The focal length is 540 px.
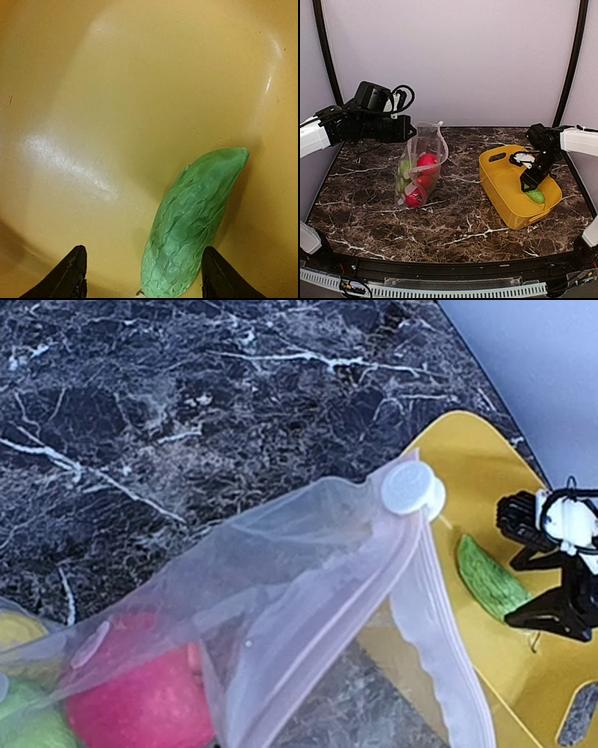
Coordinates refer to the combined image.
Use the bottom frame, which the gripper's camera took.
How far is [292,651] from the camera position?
10.3 centimetres

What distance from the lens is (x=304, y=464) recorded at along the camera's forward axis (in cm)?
50.1

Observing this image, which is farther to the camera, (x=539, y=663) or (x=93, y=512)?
(x=539, y=663)

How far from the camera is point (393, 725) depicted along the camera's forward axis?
0.424 metres

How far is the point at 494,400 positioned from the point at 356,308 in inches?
9.30

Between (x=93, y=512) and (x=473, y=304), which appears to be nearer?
(x=93, y=512)

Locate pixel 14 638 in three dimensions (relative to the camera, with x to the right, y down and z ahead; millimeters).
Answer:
(-161, 69, 273)

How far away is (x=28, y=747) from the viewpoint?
0.203 m

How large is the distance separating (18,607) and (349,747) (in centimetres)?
27.6

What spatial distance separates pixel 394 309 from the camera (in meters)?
0.685

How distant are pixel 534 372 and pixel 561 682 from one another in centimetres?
46.3

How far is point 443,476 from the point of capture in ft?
1.690

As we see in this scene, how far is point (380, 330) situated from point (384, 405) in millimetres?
128

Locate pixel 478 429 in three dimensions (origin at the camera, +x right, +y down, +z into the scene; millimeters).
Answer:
(165, -83, 466)

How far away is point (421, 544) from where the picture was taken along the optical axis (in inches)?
5.26

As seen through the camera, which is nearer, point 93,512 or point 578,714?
point 93,512

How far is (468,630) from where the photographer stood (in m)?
0.510

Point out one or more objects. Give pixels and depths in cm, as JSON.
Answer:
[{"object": "white slider", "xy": [413, 487], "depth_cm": 13.8}, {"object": "pinkish zipper", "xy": [445, 658], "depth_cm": 14.1}]
